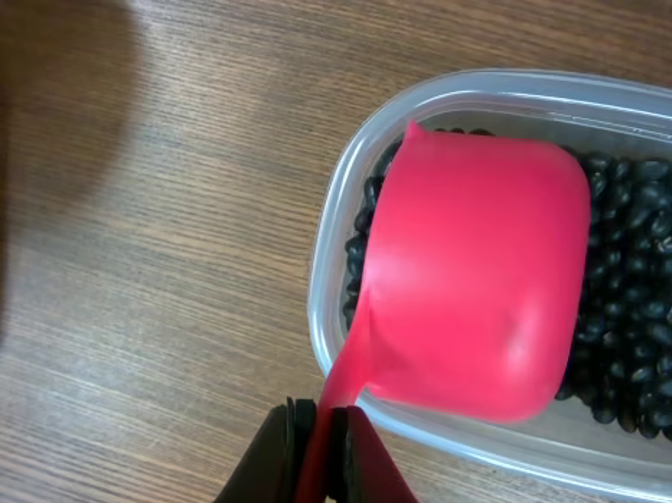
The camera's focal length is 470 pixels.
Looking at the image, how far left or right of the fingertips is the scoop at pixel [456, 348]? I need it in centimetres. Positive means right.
+3.7

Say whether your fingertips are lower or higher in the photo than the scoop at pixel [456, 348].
lower

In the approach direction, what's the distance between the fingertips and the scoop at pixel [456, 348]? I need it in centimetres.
3.3

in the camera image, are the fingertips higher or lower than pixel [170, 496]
higher

